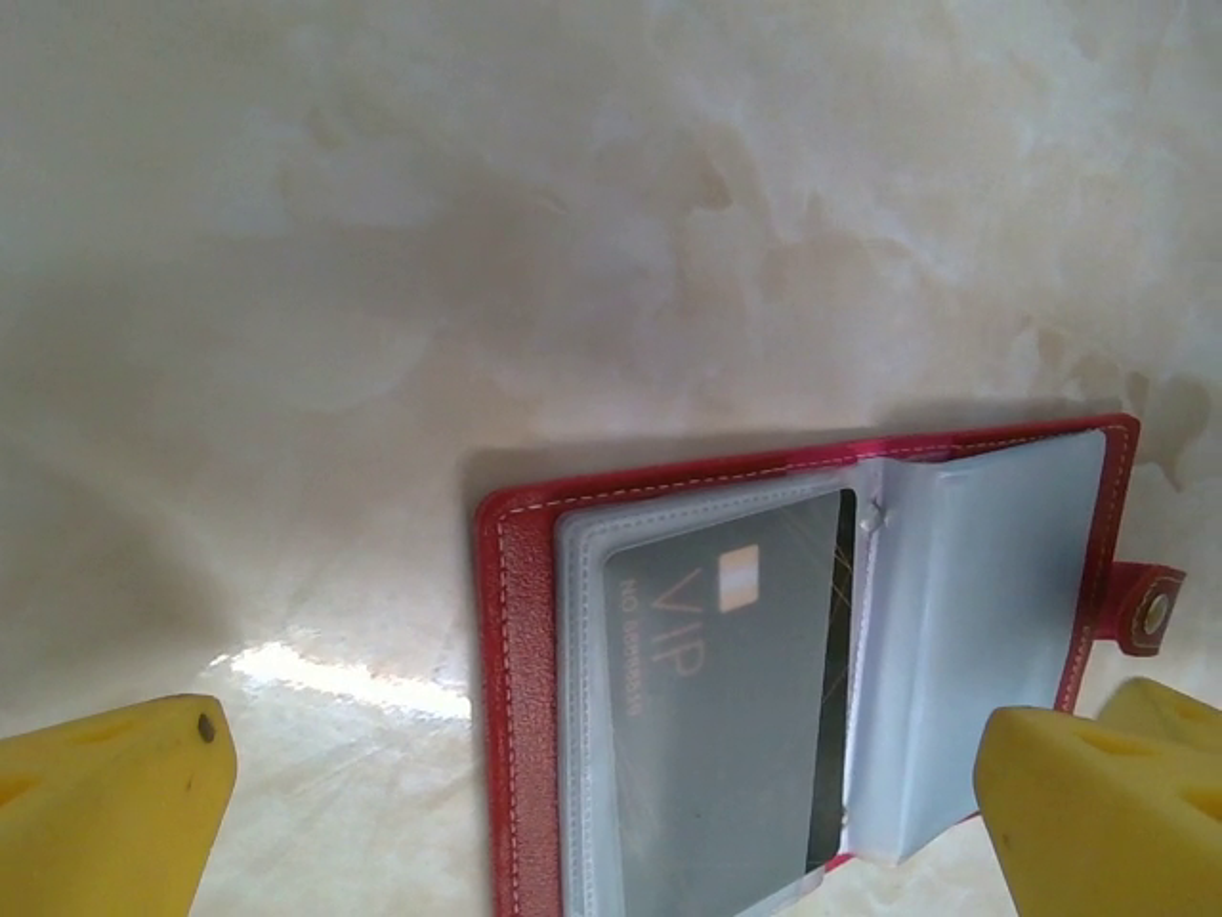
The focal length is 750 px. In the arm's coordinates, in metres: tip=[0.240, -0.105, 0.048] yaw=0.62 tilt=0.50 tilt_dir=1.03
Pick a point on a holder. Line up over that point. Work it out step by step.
Holder: pixel (516, 726)
Where the gripper would land: (513, 627)
Offset right in the image ≈ 0.000 m
Offset up in the image ≈ -0.019 m
Image right, in the arm's axes = (cos(yaw), sin(yaw)) = (cos(0.62), sin(0.62)) = (0.814, 0.581)
Image up, in the arm's axes = (-sin(yaw), cos(yaw)) = (-0.581, 0.814)
Move = offset right * image right + offset up * image up = 0.000 * (0.814, 0.581) + (-0.019) * (-0.581, 0.814) = (0.011, -0.015) m
Goal = tip + move = (0.240, -0.105) + (0.011, -0.015) = (0.251, -0.120) m
Distance to move = sqrt(0.011^2 + (-0.015)^2) = 0.019 m
Already lined up (within 0.02 m)? 0.019 < 0.02, so yes
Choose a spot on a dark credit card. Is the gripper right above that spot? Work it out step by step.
Dark credit card: pixel (736, 705)
Where the gripper would land: (513, 627)
Offset right in the image ≈ 0.038 m
Offset up in the image ≈ -0.020 m
Image right, in the arm's axes = (cos(yaw), sin(yaw)) = (cos(0.62), sin(0.62)) = (0.814, 0.581)
Image up, in the arm's axes = (-sin(yaw), cos(yaw)) = (-0.581, 0.814)
Move = offset right * image right + offset up * image up = 0.038 * (0.814, 0.581) + (-0.020) * (-0.581, 0.814) = (0.043, 0.006) m
Goal = tip + move = (0.240, -0.105) + (0.043, 0.006) = (0.283, -0.099) m
Distance to move = sqrt(0.043^2 + 0.006^2) = 0.043 m
Lined up (within 0.02 m)? 0.043 >= 0.02, so no
